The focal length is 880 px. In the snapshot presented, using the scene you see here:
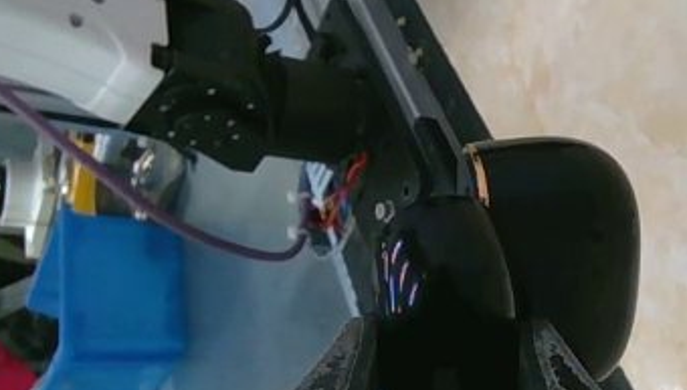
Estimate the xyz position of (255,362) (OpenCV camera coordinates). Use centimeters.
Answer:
(-6.6, 13.2, 70.3)

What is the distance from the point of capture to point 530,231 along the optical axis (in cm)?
14.2

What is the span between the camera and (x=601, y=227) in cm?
14.6

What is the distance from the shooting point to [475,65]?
18.43 inches

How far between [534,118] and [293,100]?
0.544 ft

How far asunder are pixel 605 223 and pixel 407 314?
41mm

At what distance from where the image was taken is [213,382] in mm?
791

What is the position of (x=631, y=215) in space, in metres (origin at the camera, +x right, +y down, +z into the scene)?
(0.051, 0.004, 0.150)

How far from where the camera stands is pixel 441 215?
13.3 centimetres

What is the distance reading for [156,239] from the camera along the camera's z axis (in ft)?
2.971

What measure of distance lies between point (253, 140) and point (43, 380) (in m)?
0.447

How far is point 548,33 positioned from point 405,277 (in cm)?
30.8

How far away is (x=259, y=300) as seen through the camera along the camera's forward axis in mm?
703

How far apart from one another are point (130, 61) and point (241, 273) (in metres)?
0.316

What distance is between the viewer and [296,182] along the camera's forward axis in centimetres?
66.7

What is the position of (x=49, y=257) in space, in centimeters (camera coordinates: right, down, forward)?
(-28.3, 6.2, 90.8)

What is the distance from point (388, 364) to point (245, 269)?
614mm

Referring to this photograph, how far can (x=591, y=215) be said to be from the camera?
0.145 metres
